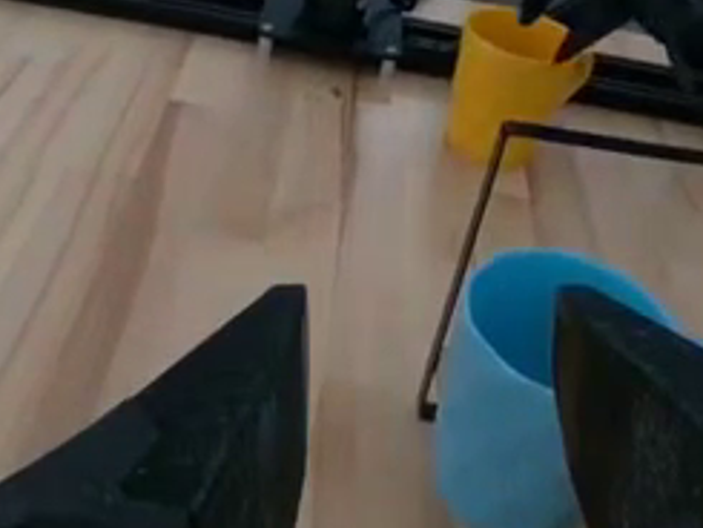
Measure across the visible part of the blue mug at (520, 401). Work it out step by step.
True span ≈ 12.9 cm
Edge pixels: (459, 524), (591, 263)
Span in the image = √((591 − 459)² + (524 − 263)²) = 292 px
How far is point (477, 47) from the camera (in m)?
0.69
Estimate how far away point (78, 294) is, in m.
0.53
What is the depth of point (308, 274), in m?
0.58
